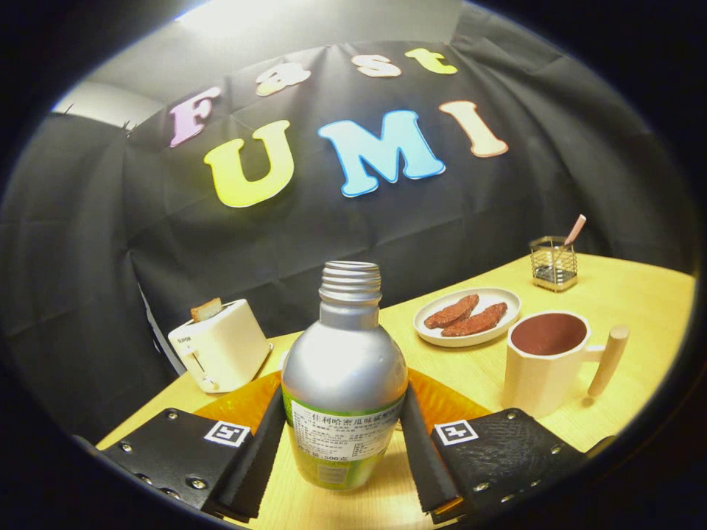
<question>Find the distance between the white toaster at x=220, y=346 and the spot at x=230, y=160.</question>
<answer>It comes to 670 mm.</answer>
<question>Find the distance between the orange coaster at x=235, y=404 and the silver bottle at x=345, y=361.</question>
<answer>It comes to 60 mm.</answer>
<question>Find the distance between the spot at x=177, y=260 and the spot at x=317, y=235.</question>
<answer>It comes to 511 mm.</answer>
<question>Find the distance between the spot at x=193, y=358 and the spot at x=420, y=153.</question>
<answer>It comes to 840 mm.</answer>
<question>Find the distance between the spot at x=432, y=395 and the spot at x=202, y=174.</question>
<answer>It comes to 903 mm.</answer>
